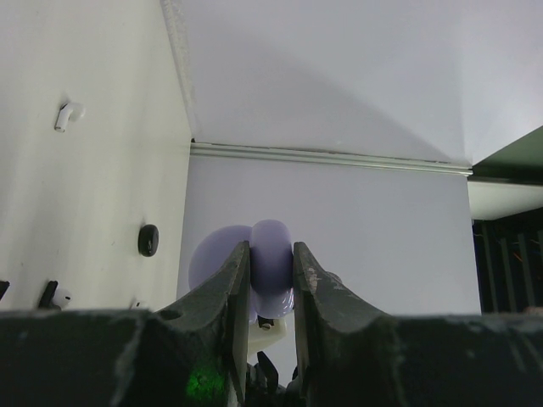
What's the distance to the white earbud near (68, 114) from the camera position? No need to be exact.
~25 centimetres
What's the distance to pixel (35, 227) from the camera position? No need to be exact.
~23 centimetres
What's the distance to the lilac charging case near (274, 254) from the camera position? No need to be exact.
~14 centimetres
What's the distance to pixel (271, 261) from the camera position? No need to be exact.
~14 centimetres
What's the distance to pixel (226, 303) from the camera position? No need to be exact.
~8 centimetres
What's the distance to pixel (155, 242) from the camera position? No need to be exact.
~50 centimetres
